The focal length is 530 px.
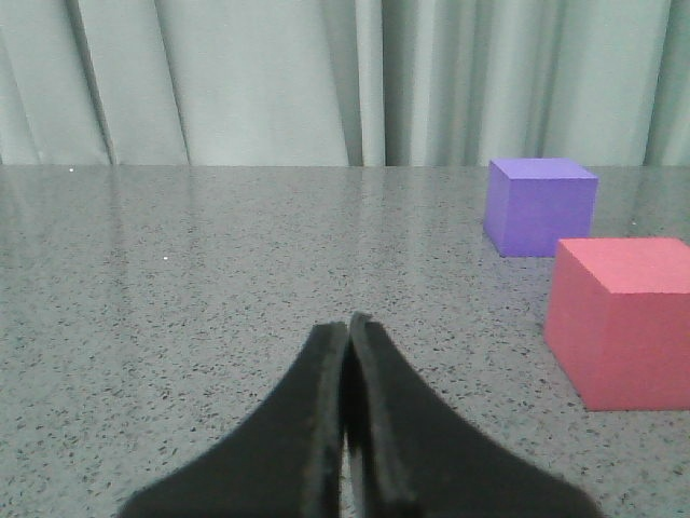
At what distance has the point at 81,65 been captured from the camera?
0.614 m

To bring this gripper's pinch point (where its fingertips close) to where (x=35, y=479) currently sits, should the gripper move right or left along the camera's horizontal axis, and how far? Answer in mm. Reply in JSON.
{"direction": "left", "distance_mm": 119}

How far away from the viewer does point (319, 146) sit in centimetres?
64.1

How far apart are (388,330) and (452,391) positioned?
59mm

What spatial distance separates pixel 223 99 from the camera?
24.69 inches

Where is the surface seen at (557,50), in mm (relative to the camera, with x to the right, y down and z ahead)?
(243, -214, 613)

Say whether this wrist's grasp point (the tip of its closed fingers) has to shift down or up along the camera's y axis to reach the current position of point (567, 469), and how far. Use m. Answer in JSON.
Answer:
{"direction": "down", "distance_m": 0.057}

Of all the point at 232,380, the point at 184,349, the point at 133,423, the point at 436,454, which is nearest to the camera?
the point at 436,454

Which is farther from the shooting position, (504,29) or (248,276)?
(504,29)

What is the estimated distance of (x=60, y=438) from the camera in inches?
8.89

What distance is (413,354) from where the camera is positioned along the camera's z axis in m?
0.279

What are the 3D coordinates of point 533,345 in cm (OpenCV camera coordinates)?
(10.0, 5.8, 28.6)

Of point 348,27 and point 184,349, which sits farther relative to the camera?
point 348,27

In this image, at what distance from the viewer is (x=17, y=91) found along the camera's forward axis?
0.615 meters

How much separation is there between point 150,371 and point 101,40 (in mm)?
463

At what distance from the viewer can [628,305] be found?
0.220 meters

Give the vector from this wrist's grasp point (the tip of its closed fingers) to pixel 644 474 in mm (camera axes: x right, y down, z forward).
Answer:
(114, 57, 88)

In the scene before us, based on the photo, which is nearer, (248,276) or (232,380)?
(232,380)

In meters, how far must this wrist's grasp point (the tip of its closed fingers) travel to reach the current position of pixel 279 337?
0.185

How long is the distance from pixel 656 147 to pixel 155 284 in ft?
1.915

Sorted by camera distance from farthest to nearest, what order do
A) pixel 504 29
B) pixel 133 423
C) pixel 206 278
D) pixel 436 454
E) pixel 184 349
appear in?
pixel 504 29 > pixel 206 278 > pixel 184 349 > pixel 133 423 > pixel 436 454

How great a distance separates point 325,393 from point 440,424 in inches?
0.74

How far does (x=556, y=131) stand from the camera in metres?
0.639

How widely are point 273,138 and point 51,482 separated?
0.485 metres

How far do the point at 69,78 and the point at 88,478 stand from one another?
1.752 ft

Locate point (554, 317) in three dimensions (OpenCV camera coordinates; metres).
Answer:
(0.108, 0.042, 0.277)

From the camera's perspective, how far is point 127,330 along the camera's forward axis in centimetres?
30.3
